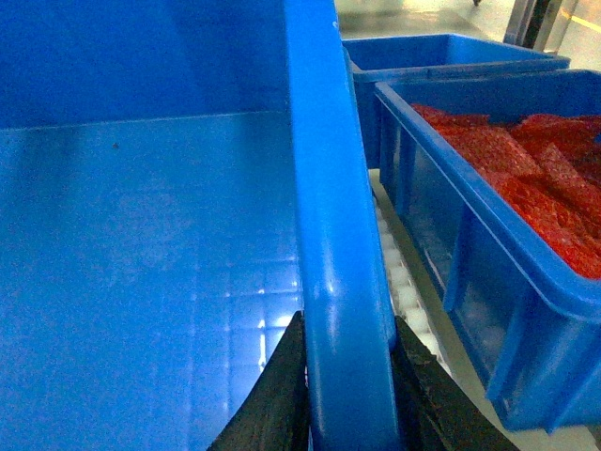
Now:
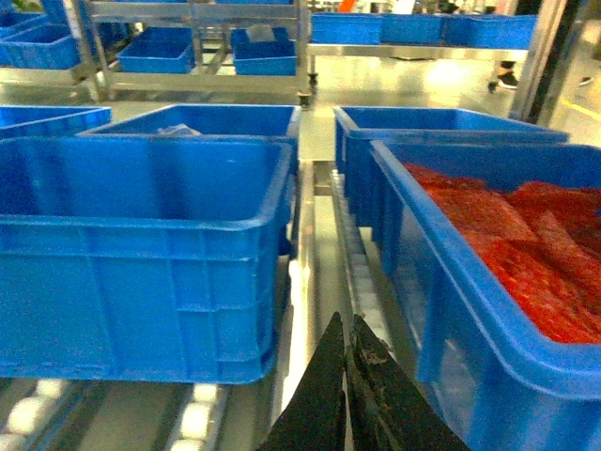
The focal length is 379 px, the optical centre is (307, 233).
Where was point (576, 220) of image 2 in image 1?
[576, 149]
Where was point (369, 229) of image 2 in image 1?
[377, 171]
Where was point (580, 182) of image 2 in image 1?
[579, 109]
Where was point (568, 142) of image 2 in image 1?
[568, 68]
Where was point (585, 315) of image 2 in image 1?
[591, 241]
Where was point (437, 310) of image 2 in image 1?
[462, 250]
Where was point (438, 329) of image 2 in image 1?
[463, 266]
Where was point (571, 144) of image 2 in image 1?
[571, 69]
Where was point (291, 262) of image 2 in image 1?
hidden
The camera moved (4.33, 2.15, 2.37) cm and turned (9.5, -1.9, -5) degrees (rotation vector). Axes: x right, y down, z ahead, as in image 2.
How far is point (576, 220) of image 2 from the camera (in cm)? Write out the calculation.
Match in image 1: (576, 149)
Lens distortion: small
With the camera's turn undone = (576, 149) rotated by (-9.5, 1.9, 5) degrees = (594, 236)
Disparity in x = 594 - 576 = 18 px
Pixels from centre = 594 - 307 = 287 px
Depth = (focal length * move right - pixels from centre * move ahead) / disparity = (379 * 4.33 - 287 * 2.37) / 18 = (1641.07 - 680.19) / 18 = 960.88 / 18 = 53.4 cm
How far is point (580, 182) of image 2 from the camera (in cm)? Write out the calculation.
Match in image 1: (579, 109)
Lens distortion: small
With the camera's turn undone = (579, 109) rotated by (-9.5, 1.9, 5) degrees = (596, 197)
Disparity in x = 596 - 580 = 16 px
Pixels from centre = 596 - 307 = 289 px
Depth = (focal length * move right - pixels from centre * move ahead) / disparity = (379 * 4.33 - 289 * 2.37) / 16 = (1641.07 - 684.93) / 16 = 956.14 / 16 = 59.8 cm
